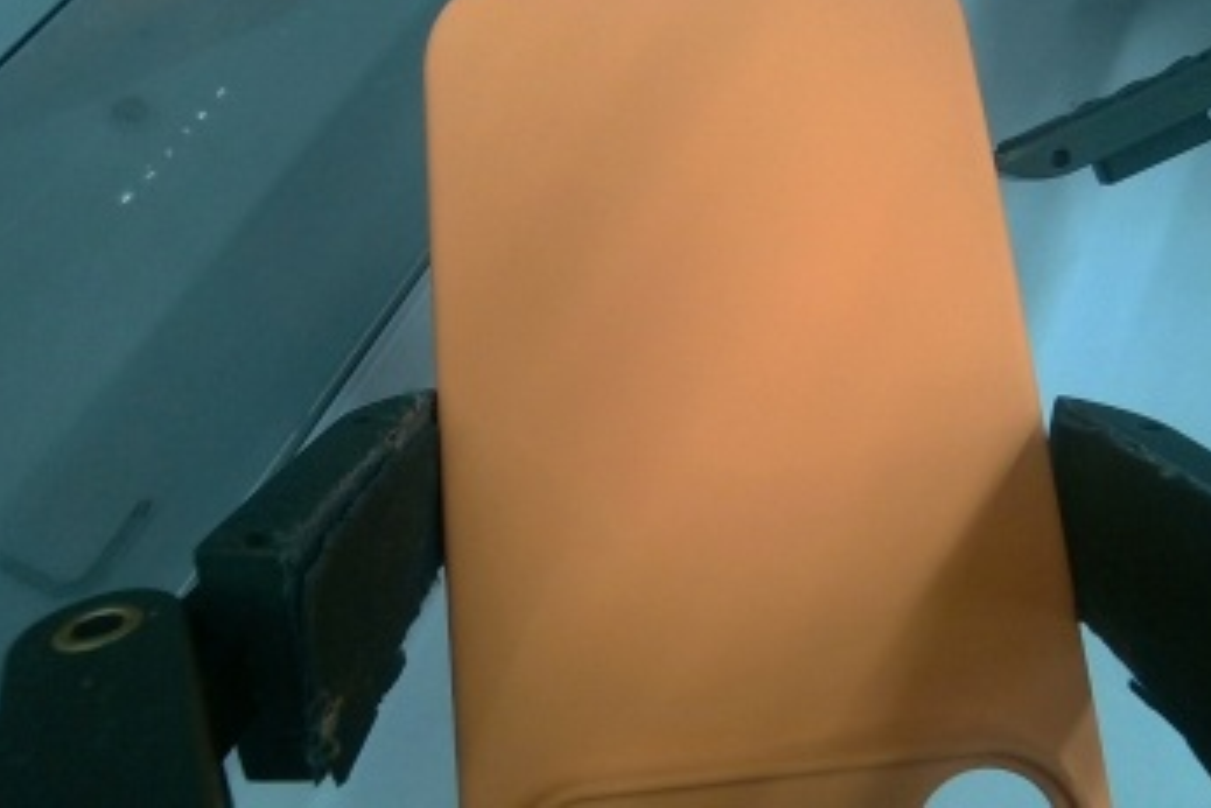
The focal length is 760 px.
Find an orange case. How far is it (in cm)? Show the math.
Location: (764, 627)
Edges: (443, 404), (1031, 376)
Span in the image = √((1031 - 443)² + (404 - 376)²) = 589 px
Actual span ≈ 6.6 cm
Depth = focal length · actual span / span in the image = 760 · 6.6 / 589 = 8.5 cm
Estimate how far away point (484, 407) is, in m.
0.09
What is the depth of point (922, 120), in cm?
9.1
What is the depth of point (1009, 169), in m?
0.13
